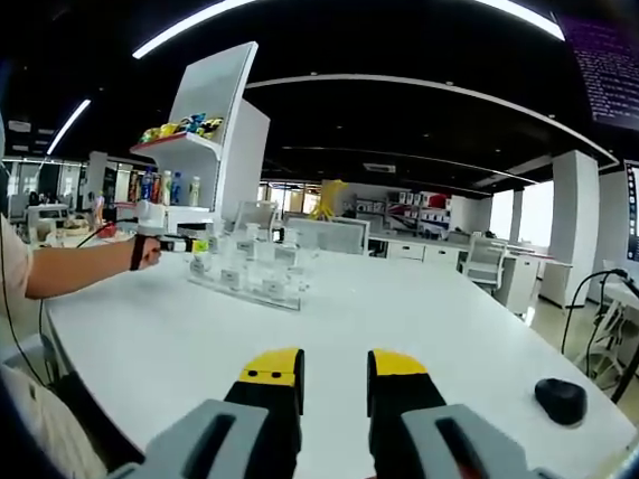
How far away from the viewer does the rack at (251, 275) sit?
0.510 m

How far away from the viewer does the surface at (135, 231) sit?
0.393 m

How far away from the viewer does the surface at (146, 209) sit?
0.395 m

How far away from the viewer does the surface at (180, 103) sit?
1.367 m

How far away from the viewer does the surface at (225, 312) sit?
0.410 m

How far away from the viewer does the surface at (403, 326) sit?
0.427 m

